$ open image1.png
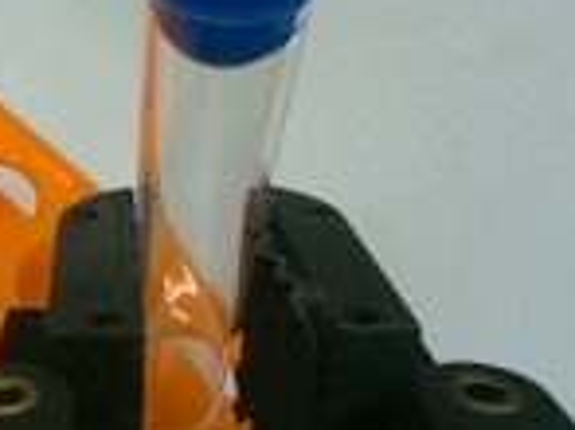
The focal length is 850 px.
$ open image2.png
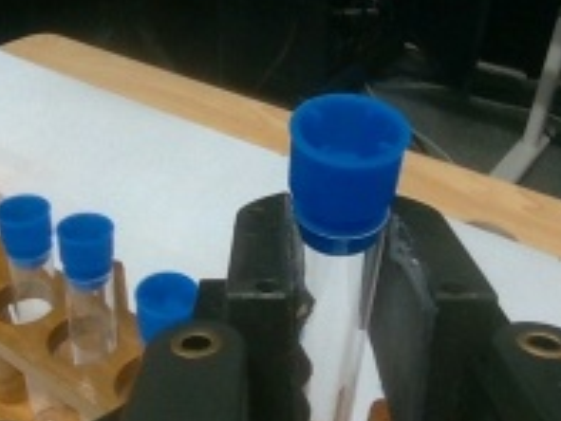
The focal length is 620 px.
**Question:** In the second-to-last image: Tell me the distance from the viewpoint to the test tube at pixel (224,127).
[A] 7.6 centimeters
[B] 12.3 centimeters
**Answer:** [A]

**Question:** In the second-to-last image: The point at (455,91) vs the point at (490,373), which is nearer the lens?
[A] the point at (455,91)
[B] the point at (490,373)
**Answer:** [B]

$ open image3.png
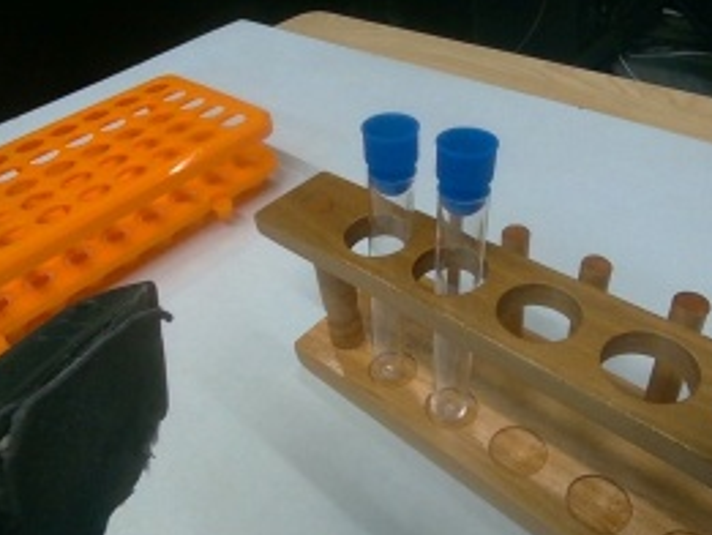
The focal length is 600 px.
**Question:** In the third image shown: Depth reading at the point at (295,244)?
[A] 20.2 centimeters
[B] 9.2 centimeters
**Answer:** [A]

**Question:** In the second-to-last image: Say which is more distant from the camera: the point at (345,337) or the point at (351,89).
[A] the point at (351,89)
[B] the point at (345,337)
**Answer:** [A]

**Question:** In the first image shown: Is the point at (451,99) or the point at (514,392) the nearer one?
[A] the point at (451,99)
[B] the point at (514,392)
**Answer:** [B]

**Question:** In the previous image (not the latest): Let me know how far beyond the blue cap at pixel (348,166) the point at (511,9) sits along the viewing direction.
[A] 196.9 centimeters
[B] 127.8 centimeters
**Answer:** [A]

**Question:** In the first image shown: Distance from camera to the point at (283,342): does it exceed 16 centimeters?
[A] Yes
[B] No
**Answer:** [B]

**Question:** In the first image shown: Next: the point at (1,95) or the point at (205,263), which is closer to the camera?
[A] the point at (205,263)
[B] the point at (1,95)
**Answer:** [A]

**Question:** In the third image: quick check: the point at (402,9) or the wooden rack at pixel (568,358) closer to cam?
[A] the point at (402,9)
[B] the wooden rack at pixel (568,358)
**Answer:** [B]

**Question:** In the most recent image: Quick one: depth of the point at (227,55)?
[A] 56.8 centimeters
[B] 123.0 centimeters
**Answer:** [A]

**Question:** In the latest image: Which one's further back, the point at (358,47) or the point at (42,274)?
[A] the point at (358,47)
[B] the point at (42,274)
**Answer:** [A]

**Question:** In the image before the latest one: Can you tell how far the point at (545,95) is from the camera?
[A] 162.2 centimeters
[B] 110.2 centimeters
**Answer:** [A]

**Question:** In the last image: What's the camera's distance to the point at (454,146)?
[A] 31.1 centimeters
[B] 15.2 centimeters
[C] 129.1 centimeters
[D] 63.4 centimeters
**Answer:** [B]

